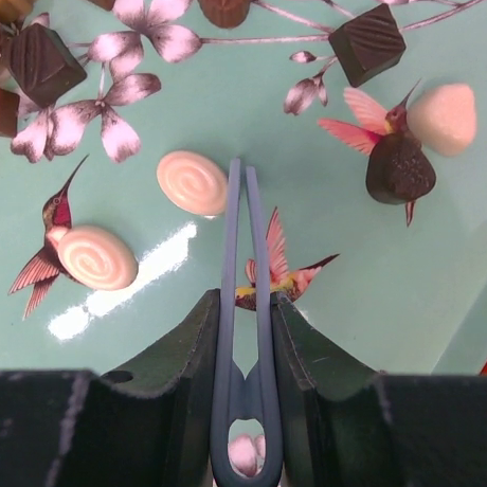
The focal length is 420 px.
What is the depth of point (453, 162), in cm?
20.4
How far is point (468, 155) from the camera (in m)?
0.20
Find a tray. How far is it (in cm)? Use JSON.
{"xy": [421, 296], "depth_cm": 21.1}
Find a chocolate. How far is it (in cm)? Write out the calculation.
Position in the image: (367, 44)
Endpoints: (355, 18), (382, 71)
Size in the image = √((382 - 355)² + (71 - 18)²) = 59 px
True size ≈ 2.5 cm
Distance from the camera = focal length × true size / size in the image = 420 × 2.5 / 59 = 17.8 cm
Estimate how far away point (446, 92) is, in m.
0.18
